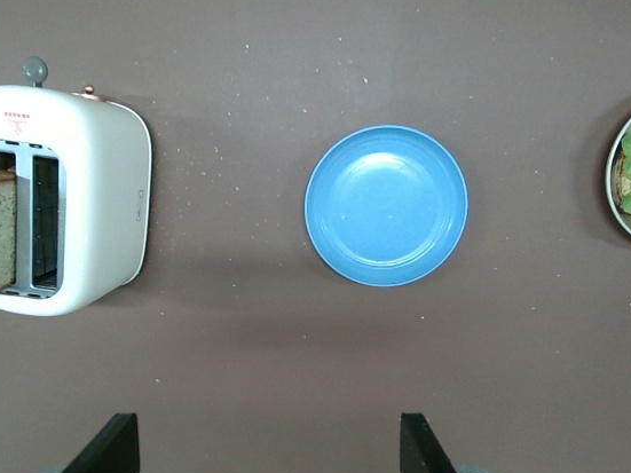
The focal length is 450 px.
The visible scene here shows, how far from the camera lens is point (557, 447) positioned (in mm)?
628

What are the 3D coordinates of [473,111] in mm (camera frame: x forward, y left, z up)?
(555, -193, 152)

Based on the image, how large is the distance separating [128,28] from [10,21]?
146 mm

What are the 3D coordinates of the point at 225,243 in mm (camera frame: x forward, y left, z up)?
(581, 119, -9)

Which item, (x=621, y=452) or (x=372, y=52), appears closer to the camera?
(x=372, y=52)

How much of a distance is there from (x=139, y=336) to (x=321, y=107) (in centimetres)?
39.3

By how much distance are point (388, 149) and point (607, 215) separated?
0.295 m

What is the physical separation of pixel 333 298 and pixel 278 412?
0.187 m

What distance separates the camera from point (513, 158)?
56.5cm

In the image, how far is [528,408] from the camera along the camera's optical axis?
61.9cm

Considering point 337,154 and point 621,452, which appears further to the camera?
point 621,452

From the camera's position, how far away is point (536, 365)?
1.997ft

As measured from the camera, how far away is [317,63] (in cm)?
54.6

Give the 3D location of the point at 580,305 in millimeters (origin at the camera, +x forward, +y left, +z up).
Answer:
(595, -352, -92)

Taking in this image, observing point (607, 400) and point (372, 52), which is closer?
point (372, 52)

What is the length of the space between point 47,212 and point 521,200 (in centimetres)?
54.8

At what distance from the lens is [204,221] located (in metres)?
0.577

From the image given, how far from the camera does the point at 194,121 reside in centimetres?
55.6

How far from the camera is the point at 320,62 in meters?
0.545

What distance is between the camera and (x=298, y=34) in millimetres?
540

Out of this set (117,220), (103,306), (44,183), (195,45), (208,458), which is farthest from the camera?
(208,458)

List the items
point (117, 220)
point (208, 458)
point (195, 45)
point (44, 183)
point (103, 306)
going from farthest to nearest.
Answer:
point (208, 458) > point (103, 306) > point (195, 45) > point (117, 220) > point (44, 183)

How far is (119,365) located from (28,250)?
0.827 ft
